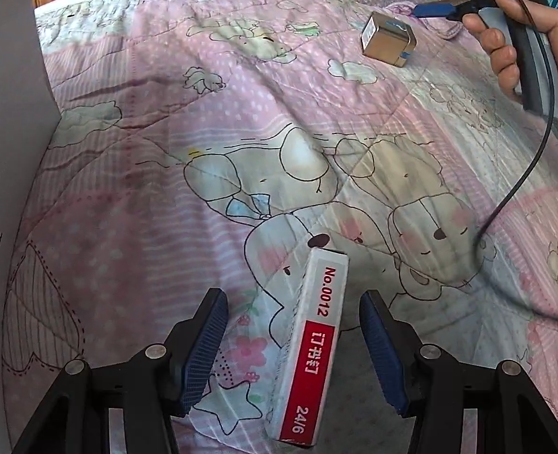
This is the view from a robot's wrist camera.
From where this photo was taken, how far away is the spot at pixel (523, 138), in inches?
11.7in
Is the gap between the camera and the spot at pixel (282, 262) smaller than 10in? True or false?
true
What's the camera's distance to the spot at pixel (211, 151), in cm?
16.5cm
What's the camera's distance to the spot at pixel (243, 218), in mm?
147mm
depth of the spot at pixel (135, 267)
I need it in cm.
12.3cm
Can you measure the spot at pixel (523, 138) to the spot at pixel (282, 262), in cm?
41.1cm
